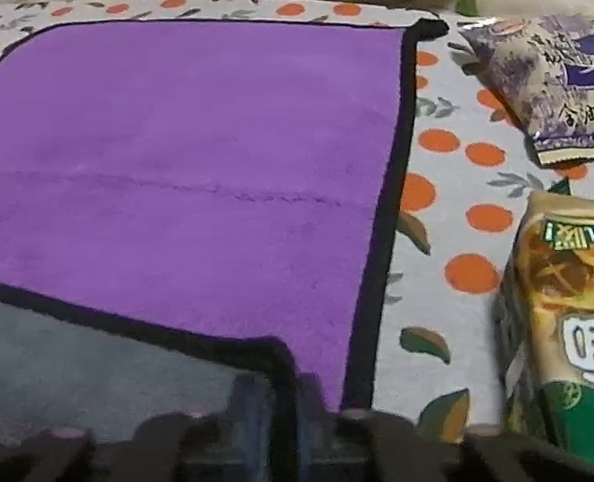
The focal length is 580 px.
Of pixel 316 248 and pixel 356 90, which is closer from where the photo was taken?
pixel 316 248

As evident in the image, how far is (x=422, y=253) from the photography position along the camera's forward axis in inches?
8.84

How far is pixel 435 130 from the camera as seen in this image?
28.9cm

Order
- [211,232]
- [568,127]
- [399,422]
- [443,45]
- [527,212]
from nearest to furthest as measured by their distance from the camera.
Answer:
1. [399,422]
2. [527,212]
3. [211,232]
4. [568,127]
5. [443,45]

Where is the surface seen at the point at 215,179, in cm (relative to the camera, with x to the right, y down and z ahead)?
(-3.6, -2.7, 25.8)

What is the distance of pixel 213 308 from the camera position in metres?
0.20

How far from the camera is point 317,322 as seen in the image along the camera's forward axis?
0.20 meters

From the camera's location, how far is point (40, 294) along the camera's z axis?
20.3cm

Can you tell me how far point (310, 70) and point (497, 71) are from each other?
0.11m

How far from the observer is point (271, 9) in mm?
417

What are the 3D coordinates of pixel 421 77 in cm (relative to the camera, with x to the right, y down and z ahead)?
(7.4, -9.6, 33.1)

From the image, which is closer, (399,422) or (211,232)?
(399,422)

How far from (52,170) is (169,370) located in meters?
0.15

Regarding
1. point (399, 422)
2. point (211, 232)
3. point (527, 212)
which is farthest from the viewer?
point (211, 232)

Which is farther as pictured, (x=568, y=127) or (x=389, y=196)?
(x=568, y=127)

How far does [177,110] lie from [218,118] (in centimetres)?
2.6

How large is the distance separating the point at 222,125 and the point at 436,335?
0.16 metres

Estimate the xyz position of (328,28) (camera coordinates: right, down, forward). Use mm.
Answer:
(22, -142, 375)

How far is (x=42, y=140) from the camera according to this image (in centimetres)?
29.0

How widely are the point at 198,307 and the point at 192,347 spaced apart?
39 millimetres

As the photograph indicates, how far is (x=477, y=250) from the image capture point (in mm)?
222

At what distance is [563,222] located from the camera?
0.17 meters
